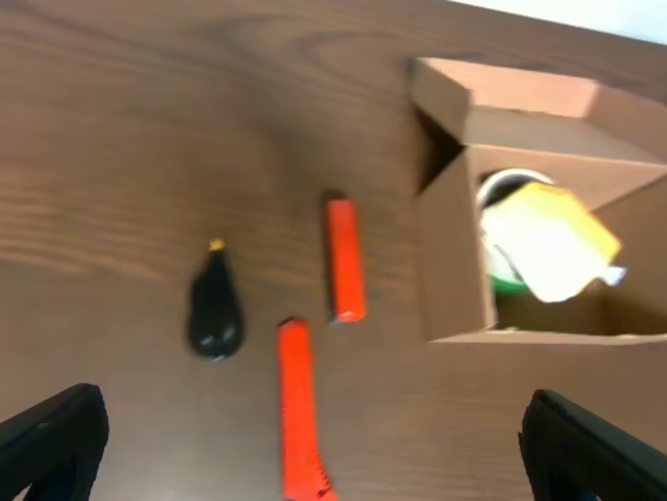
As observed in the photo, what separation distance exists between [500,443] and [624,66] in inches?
18.23

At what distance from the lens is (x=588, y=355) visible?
426mm

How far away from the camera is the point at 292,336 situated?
1.171ft

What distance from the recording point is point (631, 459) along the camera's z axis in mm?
68

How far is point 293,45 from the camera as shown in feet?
1.482

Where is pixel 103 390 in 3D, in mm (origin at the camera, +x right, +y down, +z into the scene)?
(-171, 104, 325)

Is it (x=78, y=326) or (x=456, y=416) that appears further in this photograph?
(x=456, y=416)

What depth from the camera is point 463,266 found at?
33.4 cm

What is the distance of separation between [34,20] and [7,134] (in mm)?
118

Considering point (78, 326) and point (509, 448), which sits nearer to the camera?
point (78, 326)

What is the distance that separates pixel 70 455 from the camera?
8.2 centimetres

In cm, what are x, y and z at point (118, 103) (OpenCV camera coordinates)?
(-19.2, -13.1, 39.2)

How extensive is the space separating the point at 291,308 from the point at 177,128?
19.0 centimetres

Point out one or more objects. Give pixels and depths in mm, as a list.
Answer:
- black bottle (213, 313): 333 mm

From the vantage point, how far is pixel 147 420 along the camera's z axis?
1.070 ft

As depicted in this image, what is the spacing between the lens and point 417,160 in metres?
0.445

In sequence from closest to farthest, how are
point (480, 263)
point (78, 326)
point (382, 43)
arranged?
point (480, 263)
point (78, 326)
point (382, 43)

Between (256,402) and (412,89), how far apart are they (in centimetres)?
33.8
